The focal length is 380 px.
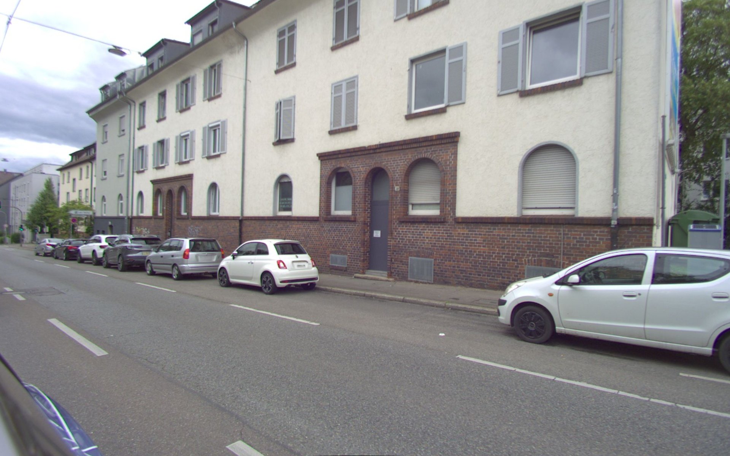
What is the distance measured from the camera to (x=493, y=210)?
398 inches

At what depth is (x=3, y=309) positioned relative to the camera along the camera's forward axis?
7.85 metres

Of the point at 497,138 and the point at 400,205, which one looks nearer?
the point at 497,138

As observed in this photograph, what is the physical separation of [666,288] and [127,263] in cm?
1806

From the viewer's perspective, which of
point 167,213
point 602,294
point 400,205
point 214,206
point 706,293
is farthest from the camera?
point 167,213

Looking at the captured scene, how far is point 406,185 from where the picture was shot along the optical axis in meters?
12.0

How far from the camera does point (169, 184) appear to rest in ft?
77.6

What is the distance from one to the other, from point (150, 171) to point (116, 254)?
35.3 feet

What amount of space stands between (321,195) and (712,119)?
1639 centimetres

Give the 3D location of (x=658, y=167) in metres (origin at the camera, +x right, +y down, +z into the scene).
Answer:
(6.17, -1.20, 7.83)

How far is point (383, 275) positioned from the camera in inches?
495

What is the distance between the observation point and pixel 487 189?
1023 centimetres

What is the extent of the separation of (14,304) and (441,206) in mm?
10619

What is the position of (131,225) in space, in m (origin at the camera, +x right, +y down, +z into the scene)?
(-16.83, -0.12, 28.02)

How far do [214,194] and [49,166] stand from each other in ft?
249

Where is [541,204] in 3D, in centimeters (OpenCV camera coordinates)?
(456, -55, 948)

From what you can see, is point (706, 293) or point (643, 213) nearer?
point (706, 293)

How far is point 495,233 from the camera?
1001 centimetres

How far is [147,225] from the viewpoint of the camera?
2599cm

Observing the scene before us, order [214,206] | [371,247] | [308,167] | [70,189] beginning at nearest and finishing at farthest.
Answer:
[371,247] < [308,167] < [214,206] < [70,189]

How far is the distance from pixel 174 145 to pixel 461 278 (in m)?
20.3

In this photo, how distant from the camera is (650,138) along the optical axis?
26.0 feet
